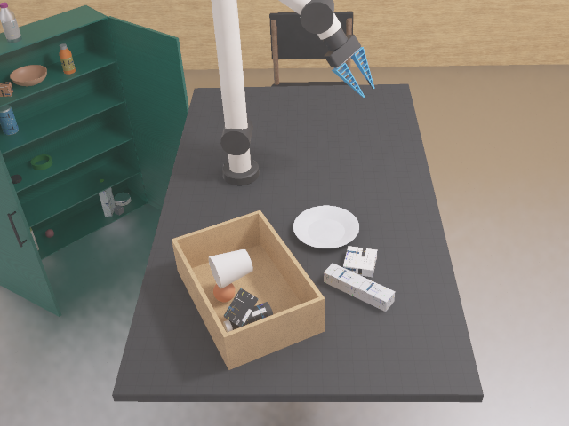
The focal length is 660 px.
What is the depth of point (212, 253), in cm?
185.4
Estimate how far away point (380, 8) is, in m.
4.379
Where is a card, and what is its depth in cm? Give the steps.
Pixel: (241, 307)
Edges: (232, 322), (249, 293)
Apparent size = √((249 - 232)² + (322 - 293)²) = 34 px
Physical size ≈ 8.4 cm
Distance from the camera = focal length × physical size / apparent size = 660 × 8.4 / 34 = 163.1 cm
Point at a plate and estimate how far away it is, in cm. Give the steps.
Pixel: (326, 226)
Edges: (293, 227), (358, 227)
Apparent size = 358 - 293 = 65 px
Physical size ≈ 19.0 cm
Distance from the camera = focal length × physical size / apparent size = 660 × 19.0 / 65 = 192.9 cm
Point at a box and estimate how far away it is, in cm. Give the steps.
Pixel: (360, 261)
Edges: (345, 259), (375, 263)
Apparent size = √((375 - 345)² + (263 - 259)²) = 30 px
Physical size ≈ 8.2 cm
Distance from the camera = focal length × physical size / apparent size = 660 × 8.2 / 30 = 180.4 cm
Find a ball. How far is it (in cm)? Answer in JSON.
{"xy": [224, 293], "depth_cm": 171.1}
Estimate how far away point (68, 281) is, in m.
3.109
